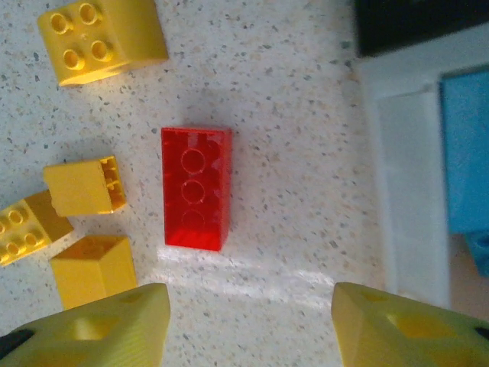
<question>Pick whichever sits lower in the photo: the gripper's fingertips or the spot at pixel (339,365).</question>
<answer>The spot at pixel (339,365)</answer>
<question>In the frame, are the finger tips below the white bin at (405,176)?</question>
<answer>Yes</answer>
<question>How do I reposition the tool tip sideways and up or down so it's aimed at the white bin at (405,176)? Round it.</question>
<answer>Right 6 cm and up 3 cm</answer>
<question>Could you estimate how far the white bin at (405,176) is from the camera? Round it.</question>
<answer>11 cm</answer>
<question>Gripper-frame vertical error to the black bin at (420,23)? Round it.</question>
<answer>Up 8 cm</answer>
